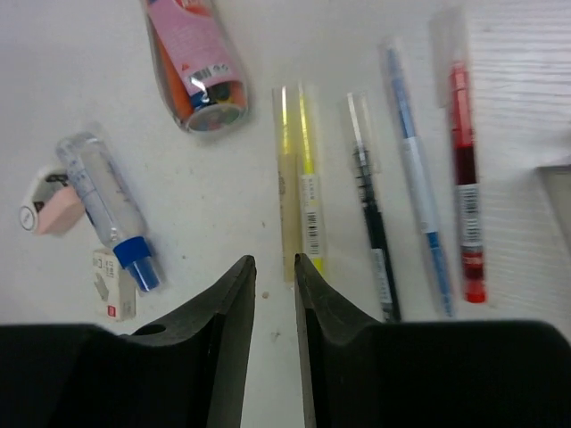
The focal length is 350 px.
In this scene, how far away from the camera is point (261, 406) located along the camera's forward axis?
238 mm

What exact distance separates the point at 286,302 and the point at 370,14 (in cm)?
17.0

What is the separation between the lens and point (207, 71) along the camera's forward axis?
0.187 meters

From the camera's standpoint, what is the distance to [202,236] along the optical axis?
246 mm

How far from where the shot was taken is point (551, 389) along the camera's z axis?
0.098ft

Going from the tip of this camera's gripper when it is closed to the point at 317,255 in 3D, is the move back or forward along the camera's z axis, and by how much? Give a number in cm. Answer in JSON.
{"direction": "forward", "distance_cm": 5.8}

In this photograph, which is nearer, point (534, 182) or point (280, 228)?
point (534, 182)

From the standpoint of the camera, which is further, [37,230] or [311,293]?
[37,230]

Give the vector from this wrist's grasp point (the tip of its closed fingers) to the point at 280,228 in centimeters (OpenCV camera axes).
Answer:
(0.1, -1.2, 6.9)

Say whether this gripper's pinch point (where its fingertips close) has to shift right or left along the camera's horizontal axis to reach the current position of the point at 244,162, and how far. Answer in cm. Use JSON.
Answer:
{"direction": "left", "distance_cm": 2.2}

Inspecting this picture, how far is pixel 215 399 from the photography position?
7.7 cm

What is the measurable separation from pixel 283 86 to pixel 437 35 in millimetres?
85

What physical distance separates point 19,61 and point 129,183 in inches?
6.81

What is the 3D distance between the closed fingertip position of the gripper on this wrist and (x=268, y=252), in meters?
0.075

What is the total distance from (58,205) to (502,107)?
1.013ft

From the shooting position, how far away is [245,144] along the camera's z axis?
223mm

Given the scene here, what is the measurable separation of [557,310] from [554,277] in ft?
0.051

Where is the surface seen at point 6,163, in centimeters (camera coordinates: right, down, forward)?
(-27.6, -5.2, 34.3)

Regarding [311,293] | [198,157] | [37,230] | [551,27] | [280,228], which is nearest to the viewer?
[311,293]

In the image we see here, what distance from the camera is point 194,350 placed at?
61 mm

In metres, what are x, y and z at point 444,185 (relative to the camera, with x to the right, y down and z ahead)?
(0.079, -0.015, 0.175)

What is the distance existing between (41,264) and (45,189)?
9.1 centimetres

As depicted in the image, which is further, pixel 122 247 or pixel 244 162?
pixel 122 247

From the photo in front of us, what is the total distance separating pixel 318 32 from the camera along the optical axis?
0.638 ft

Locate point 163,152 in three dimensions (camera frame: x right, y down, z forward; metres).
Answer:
(-0.089, -0.046, 0.253)

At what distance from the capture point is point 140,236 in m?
0.257

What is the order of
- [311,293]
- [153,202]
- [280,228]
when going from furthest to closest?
[153,202]
[280,228]
[311,293]
